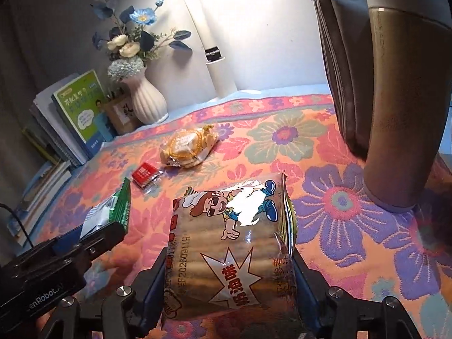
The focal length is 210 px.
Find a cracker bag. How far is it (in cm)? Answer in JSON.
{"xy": [232, 237], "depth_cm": 9.2}
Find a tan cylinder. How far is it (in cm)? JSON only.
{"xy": [401, 162], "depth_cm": 11.6}
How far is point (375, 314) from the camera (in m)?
0.057
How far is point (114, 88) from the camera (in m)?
0.536
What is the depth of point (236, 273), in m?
0.084
